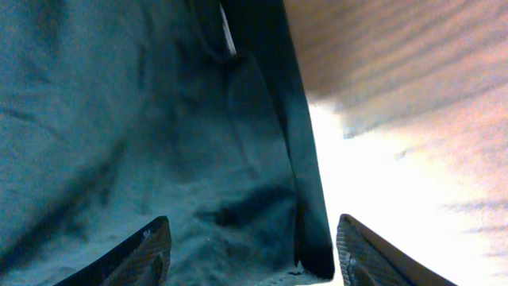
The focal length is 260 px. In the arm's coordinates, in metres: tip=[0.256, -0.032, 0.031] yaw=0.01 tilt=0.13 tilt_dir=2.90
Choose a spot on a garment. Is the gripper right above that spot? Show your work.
Garment: at (155, 128)
Going straight down, the gripper lands at: (262, 177)
Error right in the picture ≈ -0.057 m
Error up in the picture ≈ 0.023 m
Picture right, in the arm's axes = (cos(yaw), sin(yaw)) = (cos(0.01), sin(0.01)) = (1.000, 0.010)
Picture up, in the arm's axes = (-sin(yaw), cos(yaw)) = (-0.010, 1.000)
Move = error right × picture right + error up × picture up = -0.057 × (1.000, 0.010) + 0.023 × (-0.010, 1.000) = (-0.057, 0.022) m
New position = tip + move = (0.256, -0.032) + (-0.057, 0.022) = (0.199, -0.010) m
Length of the move = √((-0.057)² + 0.022²) = 0.061 m
Lined up (within 0.02 m)? 0.061 ≥ 0.02, so no
